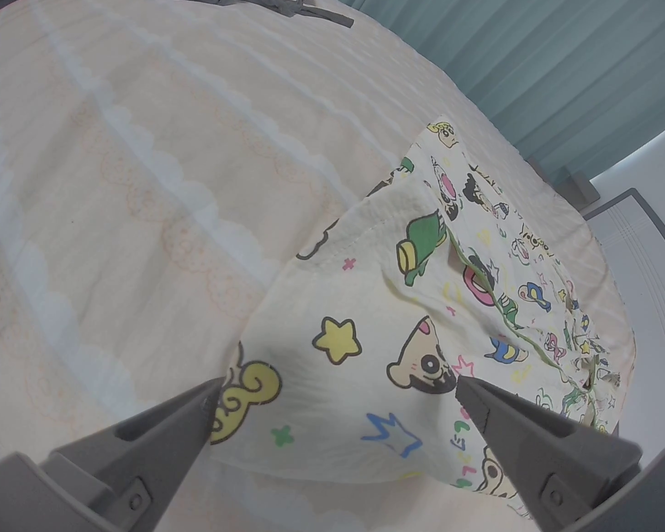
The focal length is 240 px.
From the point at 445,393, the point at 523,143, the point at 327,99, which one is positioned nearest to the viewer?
the point at 445,393

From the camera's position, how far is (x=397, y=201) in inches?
4.06

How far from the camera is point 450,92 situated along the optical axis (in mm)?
631

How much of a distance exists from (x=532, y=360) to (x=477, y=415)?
164 millimetres

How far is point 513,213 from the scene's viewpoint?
0.287 meters

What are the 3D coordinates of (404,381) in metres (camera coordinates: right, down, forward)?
(0.035, 0.057, 0.107)

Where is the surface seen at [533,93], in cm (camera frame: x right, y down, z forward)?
(108.2, -95.0, 85.2)

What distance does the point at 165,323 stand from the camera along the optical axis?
0.249ft

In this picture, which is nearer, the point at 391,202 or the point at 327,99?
the point at 391,202

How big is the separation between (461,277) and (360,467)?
12.9cm

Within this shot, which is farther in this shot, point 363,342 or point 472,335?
point 472,335

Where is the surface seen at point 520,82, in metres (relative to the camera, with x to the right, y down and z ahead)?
(0.999, -0.995, 0.846)

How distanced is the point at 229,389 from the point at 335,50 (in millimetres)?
436

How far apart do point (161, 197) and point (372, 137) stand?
0.178 metres

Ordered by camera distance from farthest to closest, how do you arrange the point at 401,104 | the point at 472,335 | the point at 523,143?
the point at 523,143
the point at 401,104
the point at 472,335

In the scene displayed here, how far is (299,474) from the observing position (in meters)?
0.070

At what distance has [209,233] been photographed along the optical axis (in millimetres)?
99

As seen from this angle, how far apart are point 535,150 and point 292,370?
5.865 ft

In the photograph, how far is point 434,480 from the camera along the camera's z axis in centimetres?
9.0

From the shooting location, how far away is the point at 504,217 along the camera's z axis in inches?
11.05

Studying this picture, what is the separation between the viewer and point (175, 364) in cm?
7.2

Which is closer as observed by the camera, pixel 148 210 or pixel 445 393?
pixel 148 210

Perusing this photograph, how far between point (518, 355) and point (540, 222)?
0.489m
